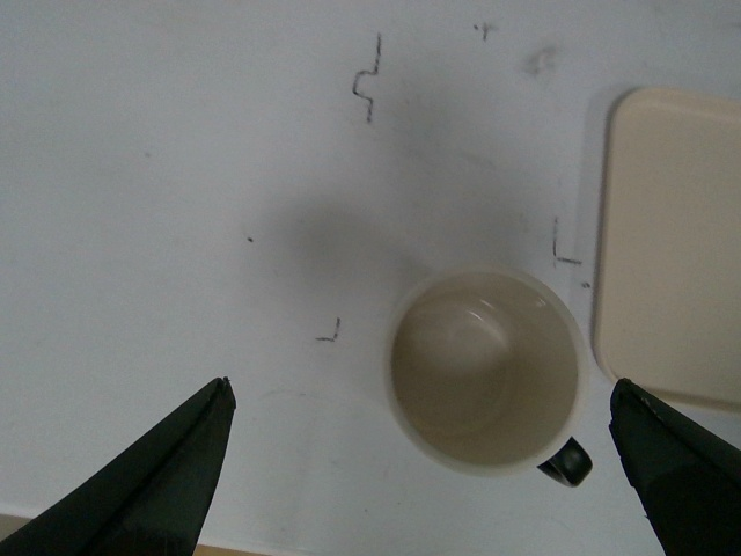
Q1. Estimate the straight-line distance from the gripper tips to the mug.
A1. 199 mm from the fingertips.

